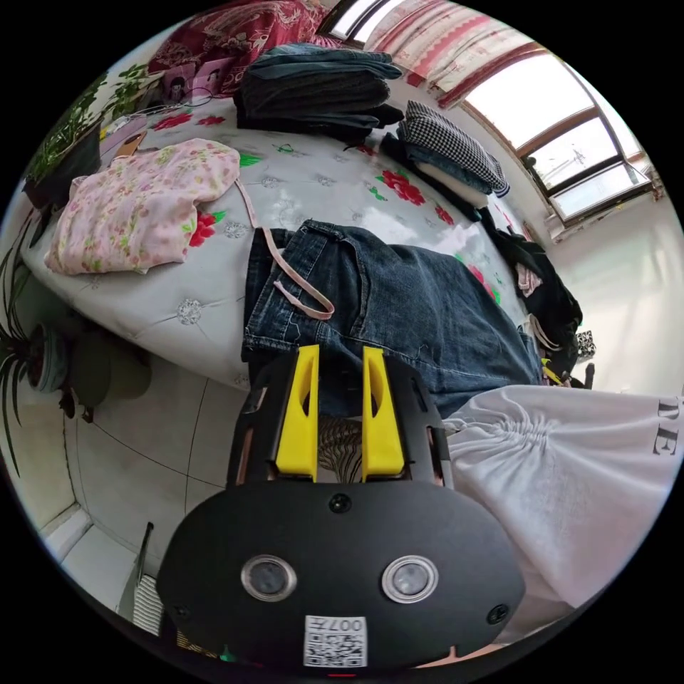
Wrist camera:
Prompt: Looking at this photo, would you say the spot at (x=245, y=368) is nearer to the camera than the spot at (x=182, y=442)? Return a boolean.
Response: true

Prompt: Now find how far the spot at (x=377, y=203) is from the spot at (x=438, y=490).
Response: approx. 58.3 centimeters

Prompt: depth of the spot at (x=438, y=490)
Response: approx. 4.8 centimeters

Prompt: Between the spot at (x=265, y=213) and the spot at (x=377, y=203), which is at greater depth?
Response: the spot at (x=377, y=203)

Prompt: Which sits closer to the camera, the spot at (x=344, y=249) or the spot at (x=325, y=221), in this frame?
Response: the spot at (x=344, y=249)

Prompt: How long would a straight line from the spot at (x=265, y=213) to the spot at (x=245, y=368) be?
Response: approx. 29.1 centimeters

